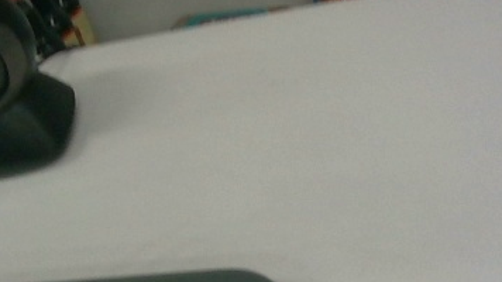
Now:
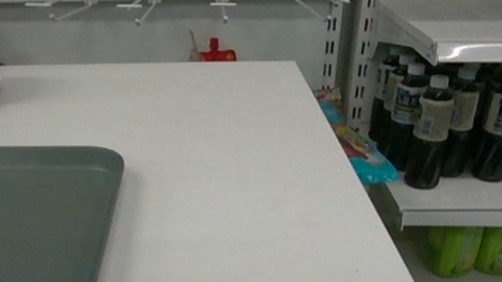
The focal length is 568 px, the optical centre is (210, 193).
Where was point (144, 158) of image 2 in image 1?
[312, 253]
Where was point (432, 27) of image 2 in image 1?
out of view
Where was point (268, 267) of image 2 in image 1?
out of view
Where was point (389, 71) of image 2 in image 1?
out of view
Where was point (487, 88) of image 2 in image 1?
out of view
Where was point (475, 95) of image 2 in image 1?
out of view
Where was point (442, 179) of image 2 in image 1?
out of view
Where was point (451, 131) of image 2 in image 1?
out of view
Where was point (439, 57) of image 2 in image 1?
out of view
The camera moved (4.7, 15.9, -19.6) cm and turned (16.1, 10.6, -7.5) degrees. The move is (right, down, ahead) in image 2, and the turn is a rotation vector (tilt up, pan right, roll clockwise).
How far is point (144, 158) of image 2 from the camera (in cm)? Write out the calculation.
In image 1: (312, 253)
Lens distortion: small
With the camera's turn undone = (312, 253) rotated by (-16.1, -10.6, 7.5) degrees = (189, 429)
Parallax in y = 429 − 158 = 271 px
Pixels from centre = 429 − 193 = 236 px
Depth = (focal length × move down − pixels from centre × move ahead) / parallax = (568 × 15.9 − 236 × (-19.6)) / 271 = (9031.2 − (-4625.6)) / 271 = 13656.8 / 271 = 50.4 cm
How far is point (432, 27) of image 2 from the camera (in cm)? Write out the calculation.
In image 1: out of view, so can't triangulate
Depth by eye ≈ 92.9 cm
